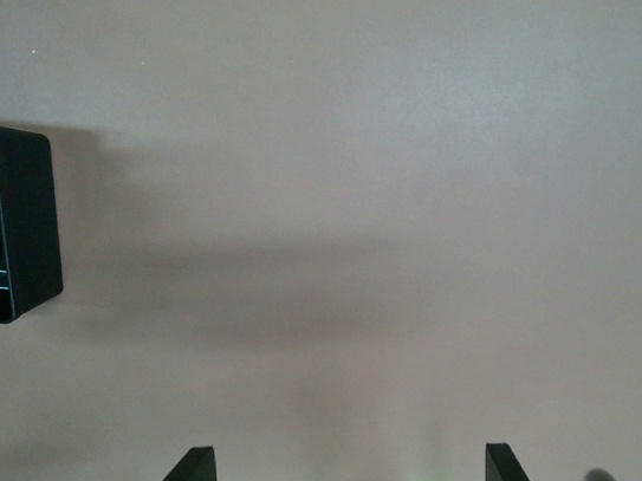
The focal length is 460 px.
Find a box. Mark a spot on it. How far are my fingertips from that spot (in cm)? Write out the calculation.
Where the fingertips would meet: pixel (351, 451), depth ≈ 16.4 cm
Box: pixel (24, 226), depth ≈ 55.6 cm
Ahead = object depth - fingertip depth = 55.6 - 16.4 = 39.2 cm
Right of the fingertips ≈ -42.7 cm
Down from the fingertips ≈ -13.2 cm
Total distance = √(ahead² + right² + down²) = √(39.2² + (-42.7)² + (-13.2)²) = 59.4 cm
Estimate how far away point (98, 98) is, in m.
0.59
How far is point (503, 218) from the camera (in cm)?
61.6
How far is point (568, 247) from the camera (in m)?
0.62
